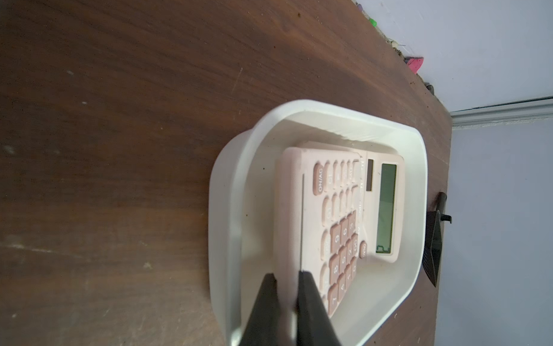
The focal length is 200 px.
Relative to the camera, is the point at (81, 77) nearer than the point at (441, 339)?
yes
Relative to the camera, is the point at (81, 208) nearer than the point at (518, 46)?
yes
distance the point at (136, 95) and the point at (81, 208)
6.2 cm
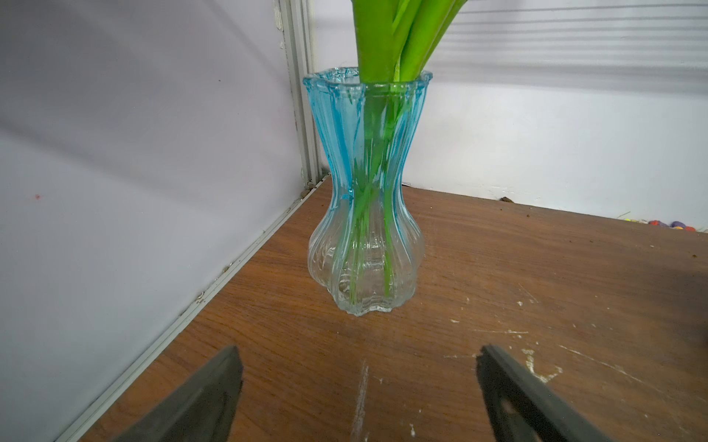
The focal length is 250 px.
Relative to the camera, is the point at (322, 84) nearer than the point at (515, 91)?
yes
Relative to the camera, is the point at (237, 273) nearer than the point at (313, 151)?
yes
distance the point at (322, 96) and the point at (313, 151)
36.8 cm
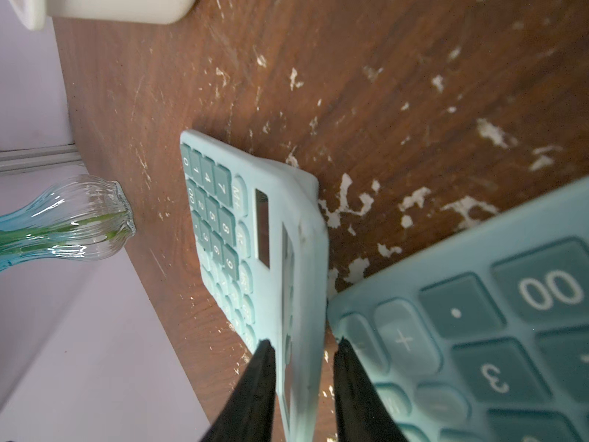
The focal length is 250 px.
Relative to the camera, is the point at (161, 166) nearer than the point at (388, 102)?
no
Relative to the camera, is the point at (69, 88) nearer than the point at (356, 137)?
no
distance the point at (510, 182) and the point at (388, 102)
4.1 cm
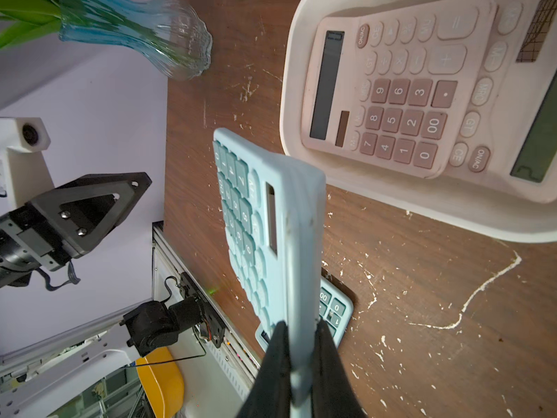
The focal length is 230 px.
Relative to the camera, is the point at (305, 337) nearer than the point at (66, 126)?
yes
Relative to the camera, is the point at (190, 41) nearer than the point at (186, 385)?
yes
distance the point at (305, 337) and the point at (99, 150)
68.1 cm
